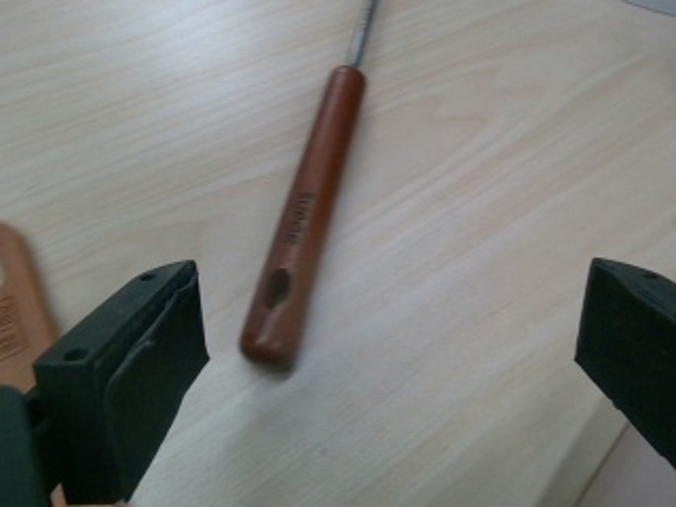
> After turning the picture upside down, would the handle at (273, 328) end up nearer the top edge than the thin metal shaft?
Yes
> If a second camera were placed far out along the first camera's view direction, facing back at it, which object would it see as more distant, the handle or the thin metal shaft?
The handle
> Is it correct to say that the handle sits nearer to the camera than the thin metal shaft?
Yes
